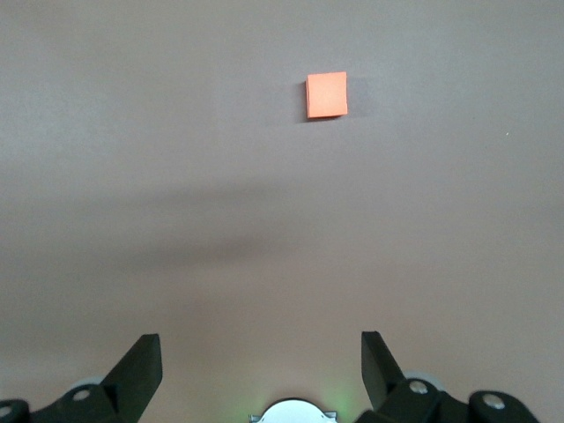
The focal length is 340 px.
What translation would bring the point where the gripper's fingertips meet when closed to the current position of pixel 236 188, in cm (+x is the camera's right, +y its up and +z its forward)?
(-7.4, 10.4, 44.8)

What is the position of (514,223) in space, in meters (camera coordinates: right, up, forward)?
(0.419, -0.019, 0.616)

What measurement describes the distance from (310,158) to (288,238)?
0.15 m

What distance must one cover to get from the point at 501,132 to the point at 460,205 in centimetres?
14.1

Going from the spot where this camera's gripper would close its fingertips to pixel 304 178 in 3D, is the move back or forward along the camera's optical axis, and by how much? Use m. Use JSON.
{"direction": "forward", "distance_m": 0.442}

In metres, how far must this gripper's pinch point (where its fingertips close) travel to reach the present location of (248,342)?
0.56

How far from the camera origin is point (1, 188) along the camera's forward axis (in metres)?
0.62

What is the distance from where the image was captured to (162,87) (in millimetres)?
575

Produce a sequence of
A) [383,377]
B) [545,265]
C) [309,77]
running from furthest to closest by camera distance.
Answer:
1. [545,265]
2. [309,77]
3. [383,377]

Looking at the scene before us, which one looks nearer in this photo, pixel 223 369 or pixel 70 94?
pixel 70 94

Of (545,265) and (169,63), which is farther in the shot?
(545,265)

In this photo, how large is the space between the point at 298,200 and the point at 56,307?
0.52 metres

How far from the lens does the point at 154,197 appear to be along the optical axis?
2.029 feet

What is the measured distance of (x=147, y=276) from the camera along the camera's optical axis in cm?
65.3

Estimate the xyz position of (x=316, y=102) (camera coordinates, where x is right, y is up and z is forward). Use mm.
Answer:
(51, 174, 537)

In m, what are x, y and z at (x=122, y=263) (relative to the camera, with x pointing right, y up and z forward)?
(-0.310, -0.096, 0.648)

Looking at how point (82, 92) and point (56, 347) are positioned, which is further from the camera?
point (56, 347)

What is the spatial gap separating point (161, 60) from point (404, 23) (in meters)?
0.40

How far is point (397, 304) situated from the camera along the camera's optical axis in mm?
657

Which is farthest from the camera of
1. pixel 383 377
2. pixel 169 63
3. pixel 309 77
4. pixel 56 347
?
pixel 56 347

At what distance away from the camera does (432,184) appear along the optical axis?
60.4 centimetres

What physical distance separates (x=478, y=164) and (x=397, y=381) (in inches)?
23.03

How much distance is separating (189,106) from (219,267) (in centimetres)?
29.6

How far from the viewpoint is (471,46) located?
0.55m

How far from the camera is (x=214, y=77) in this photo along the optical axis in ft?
1.87

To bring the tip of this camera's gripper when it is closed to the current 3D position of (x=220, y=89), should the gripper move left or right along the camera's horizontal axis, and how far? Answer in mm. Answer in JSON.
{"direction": "left", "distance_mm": 96}

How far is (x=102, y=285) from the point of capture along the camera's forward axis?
65.9 centimetres
